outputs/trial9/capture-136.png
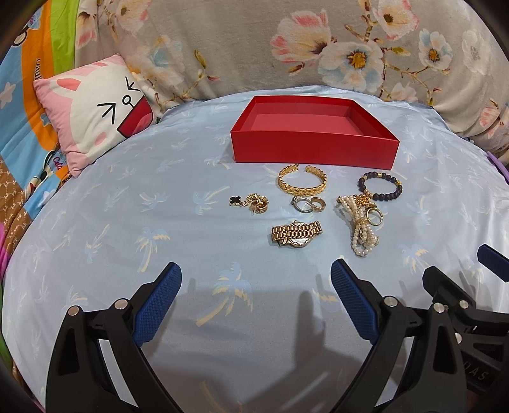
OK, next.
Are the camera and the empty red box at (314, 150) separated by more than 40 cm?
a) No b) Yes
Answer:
a
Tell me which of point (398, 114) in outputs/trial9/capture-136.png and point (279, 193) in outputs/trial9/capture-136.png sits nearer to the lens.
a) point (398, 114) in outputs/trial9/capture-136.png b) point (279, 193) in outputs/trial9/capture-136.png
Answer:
b
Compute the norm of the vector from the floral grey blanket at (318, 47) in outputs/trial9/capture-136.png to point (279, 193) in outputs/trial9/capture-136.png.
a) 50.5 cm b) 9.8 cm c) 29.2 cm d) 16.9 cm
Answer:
a
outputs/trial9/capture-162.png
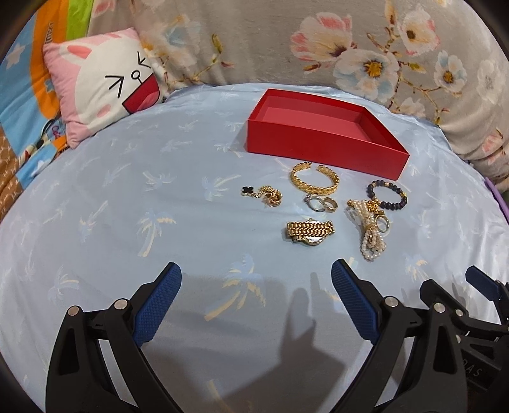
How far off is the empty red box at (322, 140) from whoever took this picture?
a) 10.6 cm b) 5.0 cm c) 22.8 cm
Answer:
c
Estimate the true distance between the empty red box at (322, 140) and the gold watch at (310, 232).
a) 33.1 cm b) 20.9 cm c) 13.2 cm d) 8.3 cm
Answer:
c
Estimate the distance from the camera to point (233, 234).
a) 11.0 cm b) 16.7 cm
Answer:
b
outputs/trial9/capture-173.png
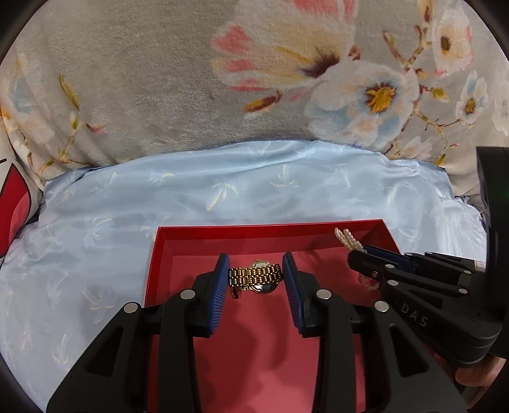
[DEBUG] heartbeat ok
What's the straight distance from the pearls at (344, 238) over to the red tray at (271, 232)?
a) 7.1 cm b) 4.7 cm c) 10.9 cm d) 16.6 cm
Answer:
a
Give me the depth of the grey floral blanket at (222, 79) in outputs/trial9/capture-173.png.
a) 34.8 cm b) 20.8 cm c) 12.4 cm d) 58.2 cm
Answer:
b
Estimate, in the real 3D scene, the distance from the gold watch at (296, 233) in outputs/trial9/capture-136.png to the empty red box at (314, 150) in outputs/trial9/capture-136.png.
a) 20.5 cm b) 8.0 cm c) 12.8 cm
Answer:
c
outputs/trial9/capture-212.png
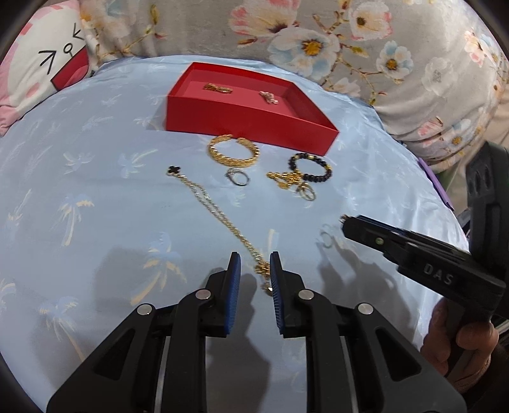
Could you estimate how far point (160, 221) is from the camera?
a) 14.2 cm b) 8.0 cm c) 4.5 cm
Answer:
a
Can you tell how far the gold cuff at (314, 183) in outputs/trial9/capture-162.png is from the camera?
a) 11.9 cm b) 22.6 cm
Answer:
b
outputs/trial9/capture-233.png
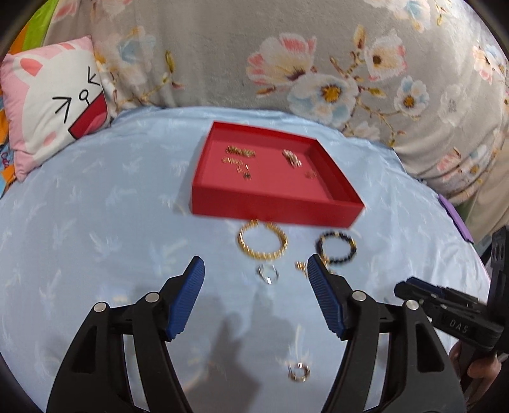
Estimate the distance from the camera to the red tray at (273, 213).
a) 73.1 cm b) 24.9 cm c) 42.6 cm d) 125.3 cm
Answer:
b
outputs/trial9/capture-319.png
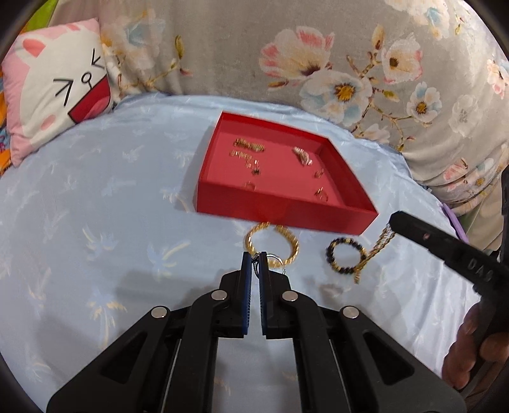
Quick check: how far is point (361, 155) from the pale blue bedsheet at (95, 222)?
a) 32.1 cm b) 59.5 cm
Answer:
b
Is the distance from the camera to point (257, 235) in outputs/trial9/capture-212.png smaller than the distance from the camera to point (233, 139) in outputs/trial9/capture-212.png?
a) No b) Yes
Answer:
b
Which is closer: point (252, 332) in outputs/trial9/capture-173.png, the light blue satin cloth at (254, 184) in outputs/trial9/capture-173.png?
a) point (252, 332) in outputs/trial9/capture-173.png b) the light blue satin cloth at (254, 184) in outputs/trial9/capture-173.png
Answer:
a
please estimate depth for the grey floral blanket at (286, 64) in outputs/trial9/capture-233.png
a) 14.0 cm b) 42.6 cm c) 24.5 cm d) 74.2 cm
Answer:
b
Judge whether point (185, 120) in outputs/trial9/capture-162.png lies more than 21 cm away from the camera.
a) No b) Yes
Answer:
b
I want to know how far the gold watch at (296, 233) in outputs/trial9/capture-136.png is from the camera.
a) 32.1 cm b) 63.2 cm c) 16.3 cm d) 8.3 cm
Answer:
c
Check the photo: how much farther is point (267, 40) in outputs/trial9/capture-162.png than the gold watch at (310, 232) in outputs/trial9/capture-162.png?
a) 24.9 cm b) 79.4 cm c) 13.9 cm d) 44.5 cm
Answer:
a
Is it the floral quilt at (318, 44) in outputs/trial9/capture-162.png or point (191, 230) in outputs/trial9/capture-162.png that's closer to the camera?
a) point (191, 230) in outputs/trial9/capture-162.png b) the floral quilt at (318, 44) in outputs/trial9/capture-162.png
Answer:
a
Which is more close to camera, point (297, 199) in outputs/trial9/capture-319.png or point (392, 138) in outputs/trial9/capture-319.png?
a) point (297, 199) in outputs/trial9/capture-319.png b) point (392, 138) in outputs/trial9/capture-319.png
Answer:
a
